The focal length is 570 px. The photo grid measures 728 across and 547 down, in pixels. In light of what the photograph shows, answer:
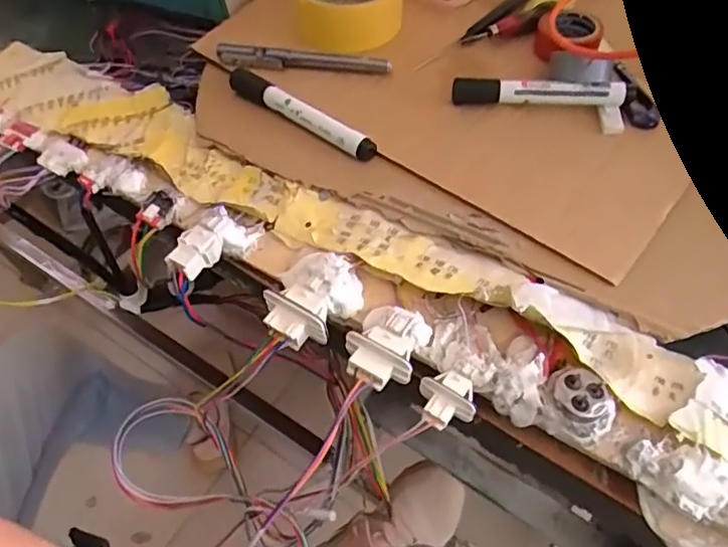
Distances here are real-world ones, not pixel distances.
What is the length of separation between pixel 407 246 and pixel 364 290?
0.133 feet

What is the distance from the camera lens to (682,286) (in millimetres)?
341

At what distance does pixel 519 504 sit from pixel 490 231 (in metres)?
0.240

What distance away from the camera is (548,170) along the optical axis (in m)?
0.392

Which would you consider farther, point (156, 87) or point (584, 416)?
point (156, 87)

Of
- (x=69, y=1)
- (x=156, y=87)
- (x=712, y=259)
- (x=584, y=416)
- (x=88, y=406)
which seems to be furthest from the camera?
(x=88, y=406)

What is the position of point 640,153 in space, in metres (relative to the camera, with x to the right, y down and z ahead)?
(0.196, -0.085, 0.402)

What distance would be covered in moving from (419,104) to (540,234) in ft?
0.501

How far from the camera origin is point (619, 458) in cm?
29.5

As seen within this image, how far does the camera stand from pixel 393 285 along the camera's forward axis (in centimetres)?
35.1

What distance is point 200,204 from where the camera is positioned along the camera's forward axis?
393 millimetres

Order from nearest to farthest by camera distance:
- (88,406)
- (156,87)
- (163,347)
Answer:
(156,87) < (88,406) < (163,347)

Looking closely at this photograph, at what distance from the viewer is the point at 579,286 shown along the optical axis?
34.5cm

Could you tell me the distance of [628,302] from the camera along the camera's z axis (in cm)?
33.7

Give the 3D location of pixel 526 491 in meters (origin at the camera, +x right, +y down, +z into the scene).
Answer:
(0.133, 0.178, 0.465)

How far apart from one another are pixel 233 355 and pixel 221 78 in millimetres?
956

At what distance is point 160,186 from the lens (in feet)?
1.317

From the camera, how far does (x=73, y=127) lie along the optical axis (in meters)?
0.439

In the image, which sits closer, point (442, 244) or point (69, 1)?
point (442, 244)

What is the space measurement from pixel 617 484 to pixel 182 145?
1.190 feet

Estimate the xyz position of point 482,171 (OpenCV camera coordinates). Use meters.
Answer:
(0.082, -0.071, 0.394)

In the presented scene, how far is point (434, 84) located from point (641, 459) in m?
0.307

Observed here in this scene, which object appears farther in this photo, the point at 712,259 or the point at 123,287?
the point at 123,287
